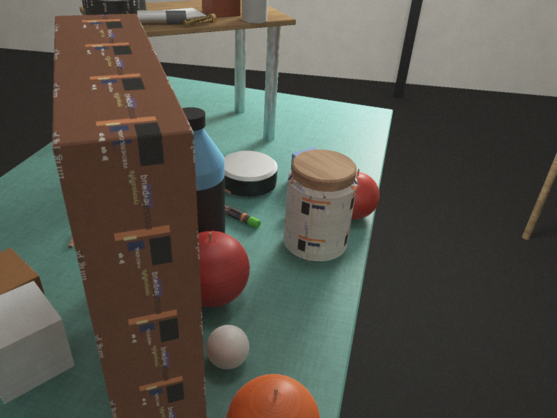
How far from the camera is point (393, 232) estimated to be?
1999 mm

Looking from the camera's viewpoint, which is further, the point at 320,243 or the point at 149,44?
the point at 320,243

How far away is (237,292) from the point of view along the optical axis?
50.8 cm

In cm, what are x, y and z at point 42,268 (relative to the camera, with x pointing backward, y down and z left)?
(-56.7, 6.7, 26.8)

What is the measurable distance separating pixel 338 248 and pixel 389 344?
1034mm

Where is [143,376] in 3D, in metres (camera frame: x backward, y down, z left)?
(-0.284, 0.095, 0.076)

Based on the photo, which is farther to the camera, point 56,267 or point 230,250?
point 56,267

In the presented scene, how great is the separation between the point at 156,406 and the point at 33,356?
0.595ft

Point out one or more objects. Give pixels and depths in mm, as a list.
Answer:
- ball (228, 347): 446 mm
- battery (161, 17): 677 mm
- box (131, 213): 222 mm
- bolt (200, 20): 695 mm

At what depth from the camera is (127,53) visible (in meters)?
0.287

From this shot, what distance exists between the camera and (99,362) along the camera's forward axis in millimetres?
467

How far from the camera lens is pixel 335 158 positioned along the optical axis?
577mm

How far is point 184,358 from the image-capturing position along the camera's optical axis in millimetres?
287

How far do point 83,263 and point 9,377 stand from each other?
0.259m

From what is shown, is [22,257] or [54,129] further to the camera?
[22,257]

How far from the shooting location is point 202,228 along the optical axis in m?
0.552

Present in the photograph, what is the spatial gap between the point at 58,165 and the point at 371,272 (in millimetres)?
1667

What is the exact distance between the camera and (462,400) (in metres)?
1.373
